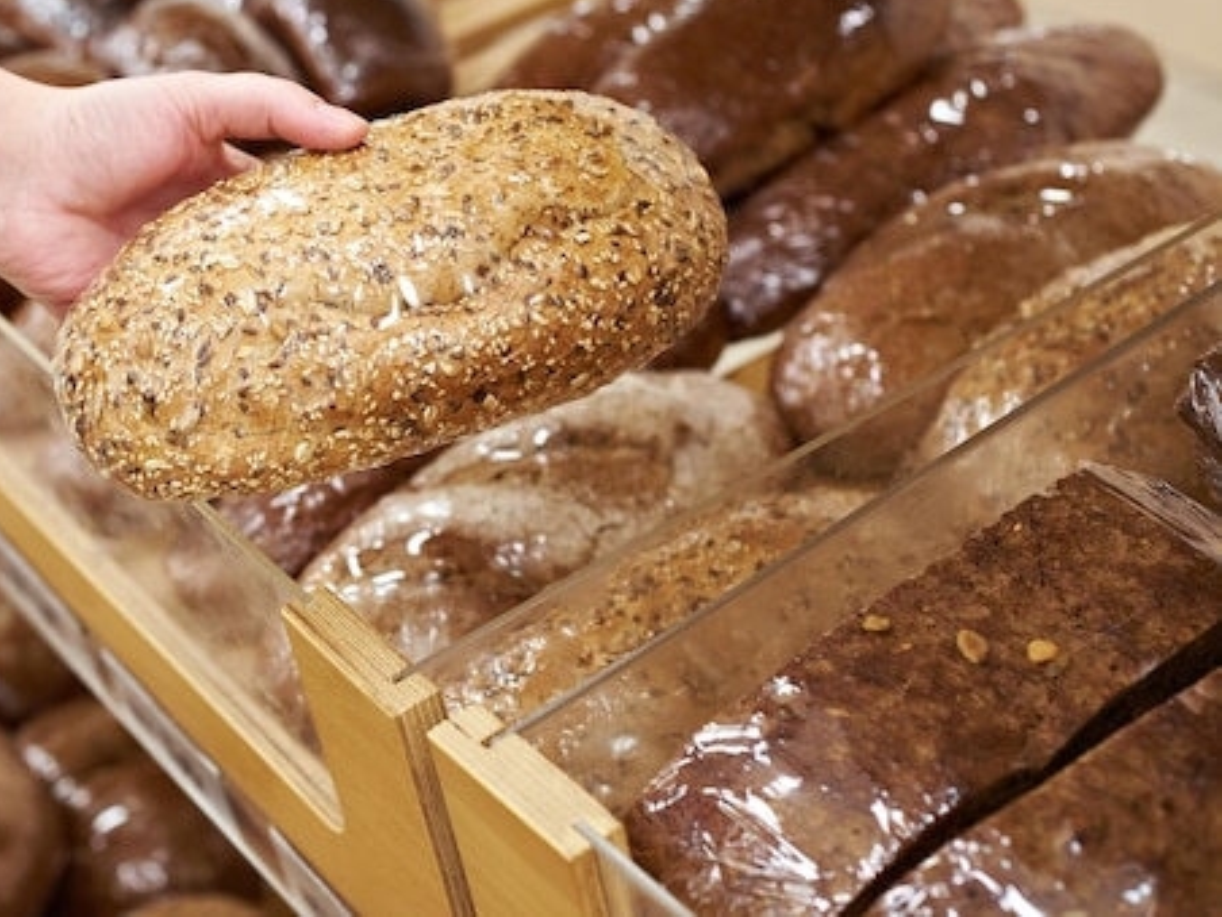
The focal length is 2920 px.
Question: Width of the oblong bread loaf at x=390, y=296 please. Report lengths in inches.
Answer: 4 inches.

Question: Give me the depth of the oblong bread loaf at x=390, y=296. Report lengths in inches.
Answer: 34 inches.

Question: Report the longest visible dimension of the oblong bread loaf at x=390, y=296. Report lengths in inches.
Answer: 8 inches.

